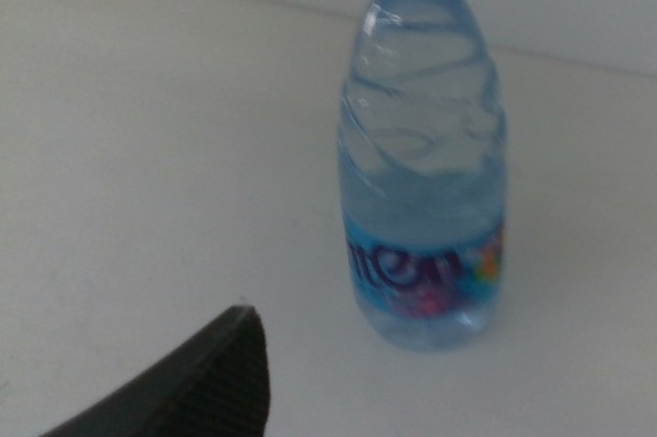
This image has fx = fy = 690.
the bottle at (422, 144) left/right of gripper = left
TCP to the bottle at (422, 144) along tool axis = 126 millimetres
